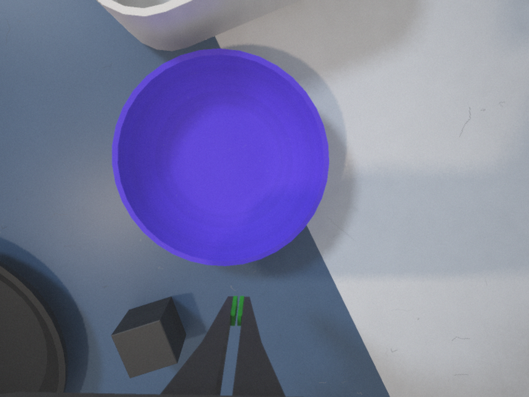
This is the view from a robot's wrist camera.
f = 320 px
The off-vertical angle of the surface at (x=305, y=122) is 34 deg.
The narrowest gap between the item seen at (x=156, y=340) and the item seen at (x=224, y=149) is 4.1 cm.
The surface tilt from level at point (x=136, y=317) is 90 deg.
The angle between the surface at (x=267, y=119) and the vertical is 62 deg.
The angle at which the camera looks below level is 80 deg.
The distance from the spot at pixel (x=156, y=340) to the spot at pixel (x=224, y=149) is 12.3 cm.
